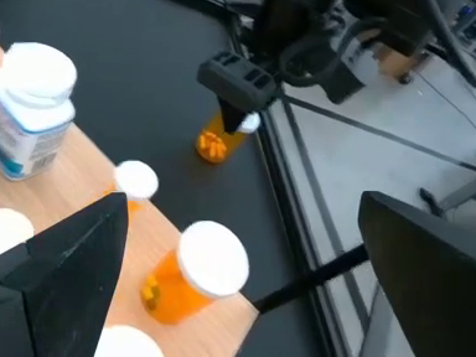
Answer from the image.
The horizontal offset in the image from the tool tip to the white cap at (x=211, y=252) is 0.3 inches to the left.
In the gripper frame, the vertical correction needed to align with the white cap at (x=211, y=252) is 3.5 inches down.
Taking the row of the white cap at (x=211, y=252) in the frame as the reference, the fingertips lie above it.
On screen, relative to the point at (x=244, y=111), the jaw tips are lower.
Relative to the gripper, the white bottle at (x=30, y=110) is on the left.
